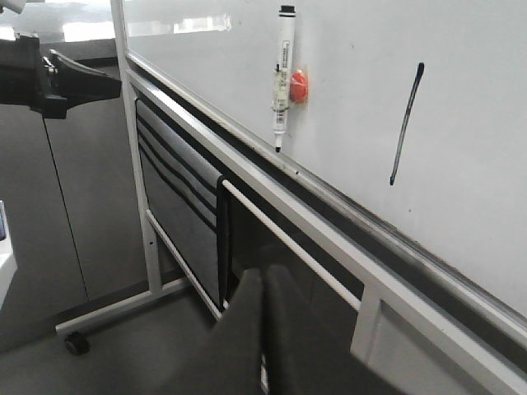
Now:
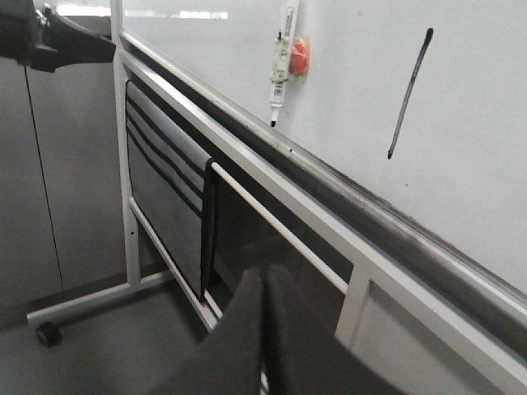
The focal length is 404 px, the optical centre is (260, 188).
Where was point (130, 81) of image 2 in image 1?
[139, 100]
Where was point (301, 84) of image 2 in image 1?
[302, 110]
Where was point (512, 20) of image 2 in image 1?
[501, 58]
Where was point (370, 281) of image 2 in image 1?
[381, 299]
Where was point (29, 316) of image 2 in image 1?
[57, 327]
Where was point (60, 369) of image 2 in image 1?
[91, 377]
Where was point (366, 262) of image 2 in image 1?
[375, 282]
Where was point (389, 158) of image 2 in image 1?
[391, 184]
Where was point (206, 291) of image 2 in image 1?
[225, 301]
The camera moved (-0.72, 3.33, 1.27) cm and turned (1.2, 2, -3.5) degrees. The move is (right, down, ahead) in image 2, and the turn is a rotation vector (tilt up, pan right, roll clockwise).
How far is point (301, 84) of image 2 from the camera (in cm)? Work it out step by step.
Match in image 1: (302, 110)
Lens distortion: small
Without the rotation = (302, 110) rotated by (-1.2, -2, 3.5) degrees = (292, 121)
Disparity in y = 121 - 84 = 37 px
Pixels from centre = 121 - 188 = -67 px
Depth = (focal length × move down - pixels from centre × move ahead) / disparity = (404 × 3.33 - (-67) × 1.27) / 37 = (1345.32 - (-85.09)) / 37 = 1430.41 / 37 = 38.7 cm
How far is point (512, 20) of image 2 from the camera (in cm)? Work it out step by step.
Match in image 1: (501, 58)
Lens distortion: small
Without the rotation = (501, 58) rotated by (-1.2, -2, 3.5) degrees = (488, 84)
Disparity in y = 84 - 20 = 64 px
Pixels from centre = 84 - 188 = -104 px
Depth = (focal length × move down - pixels from centre × move ahead) / disparity = (404 × 3.33 - (-104) × 1.27) / 64 = (1345.32 - (-132.08)) / 64 = 1477.4 / 64 = 23.1 cm
